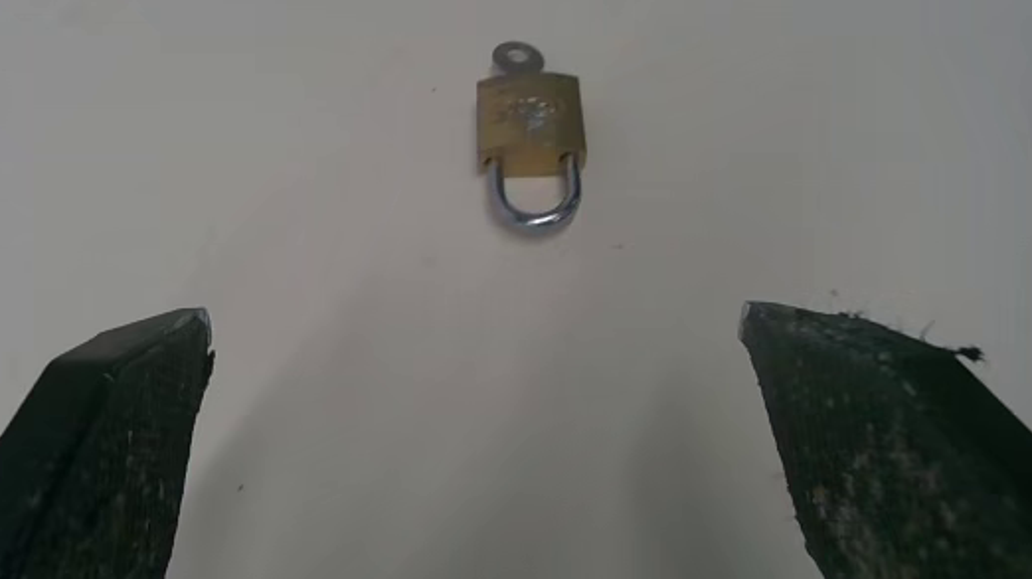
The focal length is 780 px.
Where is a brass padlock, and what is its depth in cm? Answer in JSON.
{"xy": [528, 109], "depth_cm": 17.1}
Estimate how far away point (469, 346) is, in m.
0.149
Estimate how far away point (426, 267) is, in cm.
16.0
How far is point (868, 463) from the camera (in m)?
0.075
